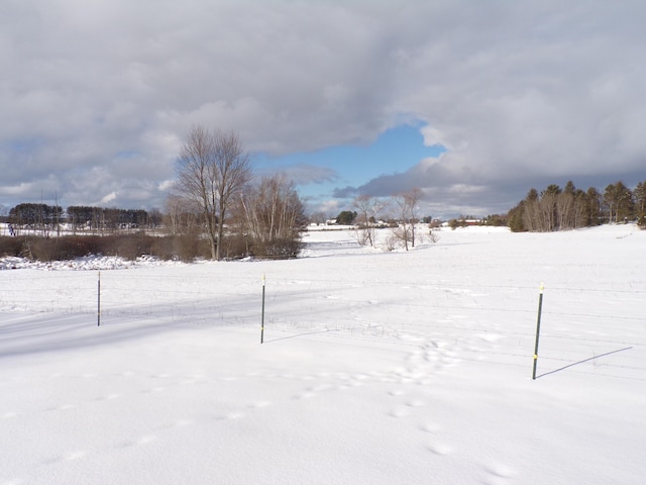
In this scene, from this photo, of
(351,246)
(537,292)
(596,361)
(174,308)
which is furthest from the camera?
(351,246)

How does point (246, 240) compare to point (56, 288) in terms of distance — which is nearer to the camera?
point (56, 288)

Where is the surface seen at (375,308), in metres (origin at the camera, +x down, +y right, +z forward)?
(2.05, 1.64, 11.07)

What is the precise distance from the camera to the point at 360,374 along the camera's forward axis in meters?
5.38

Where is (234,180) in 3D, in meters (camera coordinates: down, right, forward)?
(-5.96, -8.48, 34.31)

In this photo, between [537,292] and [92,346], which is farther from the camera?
[537,292]

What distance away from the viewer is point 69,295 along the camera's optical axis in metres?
13.9

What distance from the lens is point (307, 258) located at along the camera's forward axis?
36.3 meters

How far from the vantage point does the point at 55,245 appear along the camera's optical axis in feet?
118

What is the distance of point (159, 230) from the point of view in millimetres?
61062

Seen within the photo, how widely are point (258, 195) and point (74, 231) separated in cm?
4944

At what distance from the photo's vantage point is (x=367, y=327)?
8.52m

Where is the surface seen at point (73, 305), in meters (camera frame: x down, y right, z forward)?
(2.04, -8.06, 11.53)

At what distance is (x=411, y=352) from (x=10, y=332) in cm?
865

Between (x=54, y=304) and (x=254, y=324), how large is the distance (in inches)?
305

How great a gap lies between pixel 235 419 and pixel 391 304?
335 inches

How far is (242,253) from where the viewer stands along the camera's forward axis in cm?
3809

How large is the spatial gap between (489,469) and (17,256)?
150ft

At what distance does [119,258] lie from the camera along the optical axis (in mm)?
37656

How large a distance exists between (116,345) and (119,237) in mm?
37982

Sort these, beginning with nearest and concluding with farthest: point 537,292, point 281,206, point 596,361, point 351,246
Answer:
point 596,361, point 537,292, point 281,206, point 351,246

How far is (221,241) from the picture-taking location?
3588 cm

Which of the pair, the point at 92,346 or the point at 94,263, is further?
the point at 94,263
